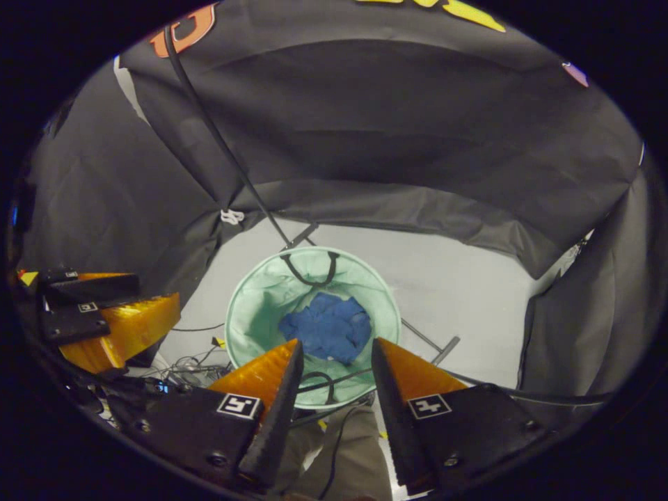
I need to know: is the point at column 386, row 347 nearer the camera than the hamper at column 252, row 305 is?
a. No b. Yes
b
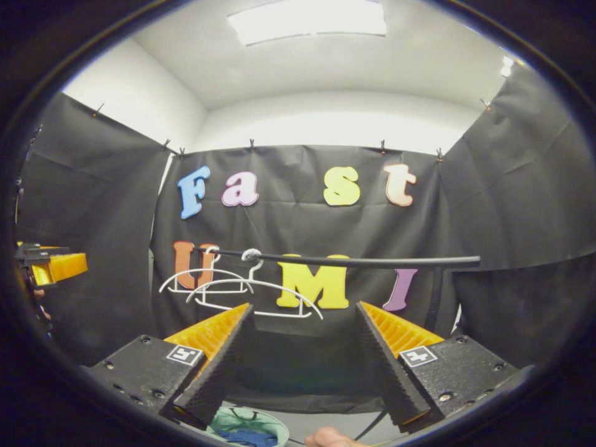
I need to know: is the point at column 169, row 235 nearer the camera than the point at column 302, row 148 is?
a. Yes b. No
a
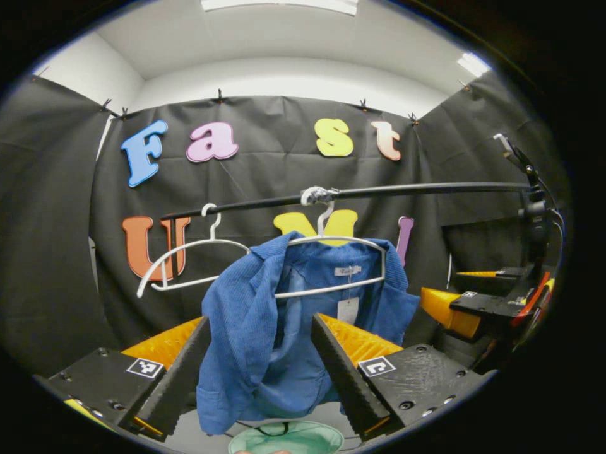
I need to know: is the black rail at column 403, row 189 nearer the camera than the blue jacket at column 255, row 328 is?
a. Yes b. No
b
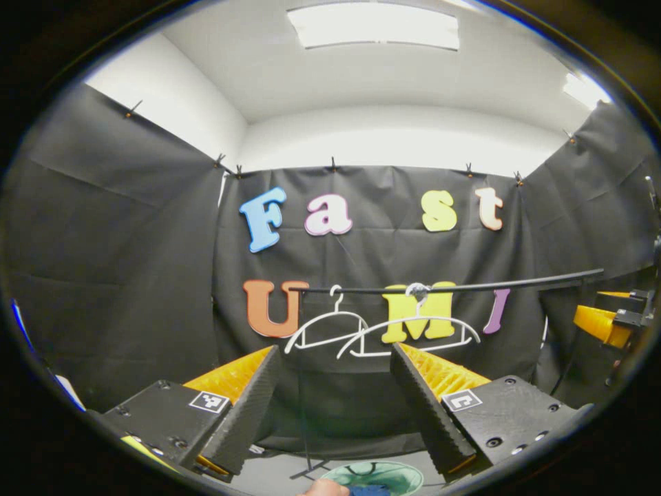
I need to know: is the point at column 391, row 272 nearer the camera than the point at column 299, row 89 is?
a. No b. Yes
b
